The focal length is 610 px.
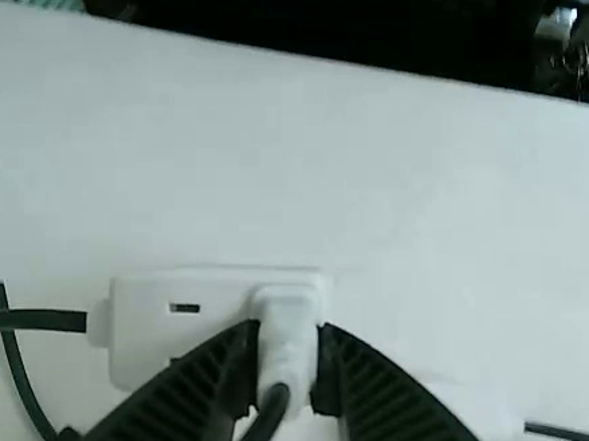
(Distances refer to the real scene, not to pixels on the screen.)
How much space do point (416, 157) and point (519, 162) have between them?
0.050 metres

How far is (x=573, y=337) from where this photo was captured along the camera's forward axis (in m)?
0.247

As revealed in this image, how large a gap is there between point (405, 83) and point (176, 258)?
0.524 ft

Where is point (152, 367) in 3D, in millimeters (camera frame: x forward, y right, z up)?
(143, -34, -35)

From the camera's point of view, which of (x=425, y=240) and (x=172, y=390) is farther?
(x=425, y=240)

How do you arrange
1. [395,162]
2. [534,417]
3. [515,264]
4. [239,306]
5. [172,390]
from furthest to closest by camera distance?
[395,162], [515,264], [534,417], [239,306], [172,390]

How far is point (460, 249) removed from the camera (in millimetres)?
274

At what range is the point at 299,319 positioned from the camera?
12.6 centimetres

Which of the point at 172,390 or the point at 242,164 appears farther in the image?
the point at 242,164

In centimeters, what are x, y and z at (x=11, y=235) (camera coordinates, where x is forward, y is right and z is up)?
(28.6, -13.2, -0.7)

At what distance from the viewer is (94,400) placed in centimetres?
23.6

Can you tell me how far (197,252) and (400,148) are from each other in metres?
0.116

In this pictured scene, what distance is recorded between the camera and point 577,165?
0.986 ft

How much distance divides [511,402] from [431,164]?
4.84 inches

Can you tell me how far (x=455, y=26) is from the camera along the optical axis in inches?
19.85

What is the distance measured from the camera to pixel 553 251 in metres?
0.272

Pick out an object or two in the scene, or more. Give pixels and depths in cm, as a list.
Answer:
- white two-prong plug (283, 353): 11.8 cm
- white outlet block (183, 314): 14.1 cm

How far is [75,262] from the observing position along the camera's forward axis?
27.6 cm
